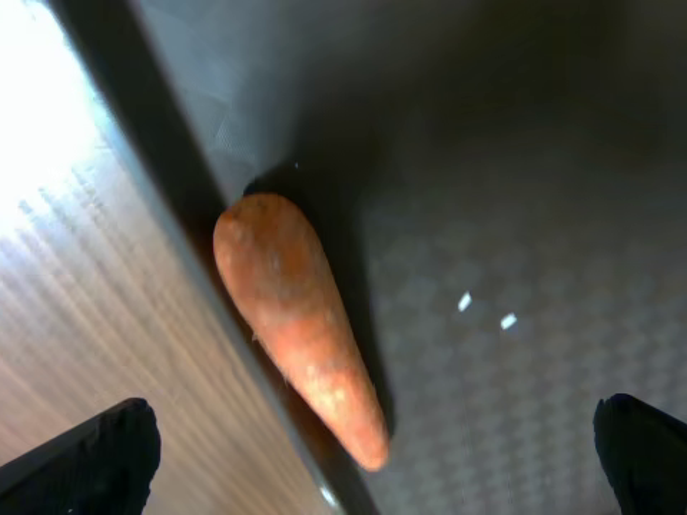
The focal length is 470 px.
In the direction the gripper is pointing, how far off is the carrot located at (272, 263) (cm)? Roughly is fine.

3 cm more.

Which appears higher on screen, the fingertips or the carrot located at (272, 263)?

In the picture, the carrot located at (272, 263) appears higher than the fingertips.

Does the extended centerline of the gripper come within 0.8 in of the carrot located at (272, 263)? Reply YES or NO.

NO

